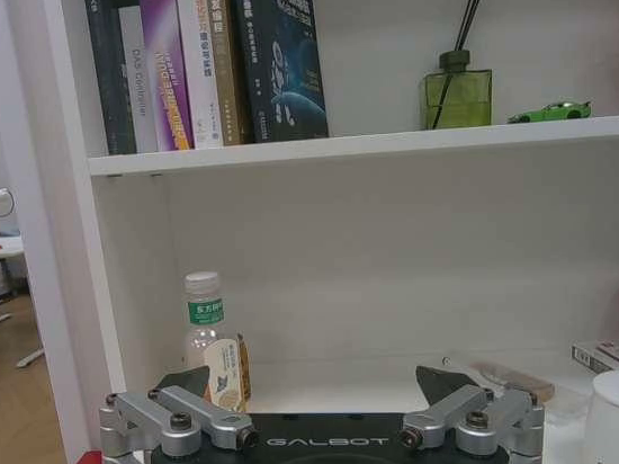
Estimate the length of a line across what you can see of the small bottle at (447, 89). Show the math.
Physical size ≈ 9.4 cm
Edge pixels: (421, 89), (491, 89)
Size in pixels = 491 − 421 = 70 px
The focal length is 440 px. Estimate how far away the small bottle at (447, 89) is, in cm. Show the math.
Distance from the camera = focal length × physical size ÷ size in pixels = 440 × 9.4 ÷ 70 = 59.1 cm
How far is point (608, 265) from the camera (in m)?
0.693
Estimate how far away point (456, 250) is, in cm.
70.2
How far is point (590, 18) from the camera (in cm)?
61.9
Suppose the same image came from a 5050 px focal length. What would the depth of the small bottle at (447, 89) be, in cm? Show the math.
Distance from the camera = focal length × physical size ÷ size in pixels = 5050 × 9.4 ÷ 70 = 678.1 cm
